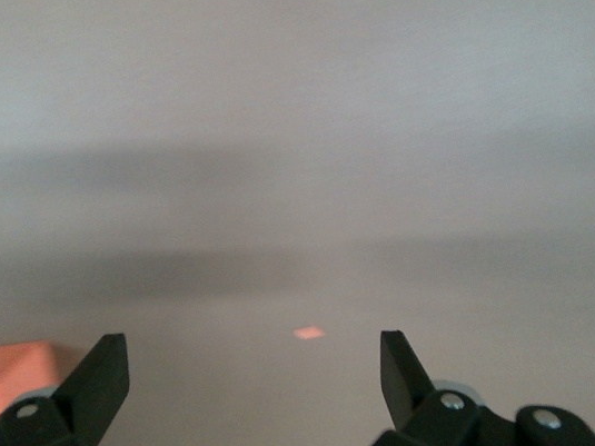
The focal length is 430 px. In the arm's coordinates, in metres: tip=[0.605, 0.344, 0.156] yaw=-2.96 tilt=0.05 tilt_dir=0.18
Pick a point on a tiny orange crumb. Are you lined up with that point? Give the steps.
Tiny orange crumb: pixel (308, 333)
Spot straight below the gripper: (275, 238)
Gap right in the image ≈ 0.023 m
Gap up in the image ≈ -0.073 m
Image right, in the arm's axes = (cos(yaw), sin(yaw)) = (cos(-2.96), sin(-2.96)) = (-0.984, -0.181)
Image up, in the arm's axes = (-sin(yaw), cos(yaw)) = (0.181, -0.984)
Move = gap right · image right + gap up · image up = 0.023 · (-0.984, -0.181) + (-0.073) · (0.181, -0.984) = (-0.036, 0.068) m
Goal = tip + move = (0.605, 0.344) + (-0.036, 0.068) = (0.569, 0.412) m
Length of the move = √((-0.036)² + 0.068²) = 0.077 m
Lined up (within 0.02 m)? 0.077 ≥ 0.02, so no
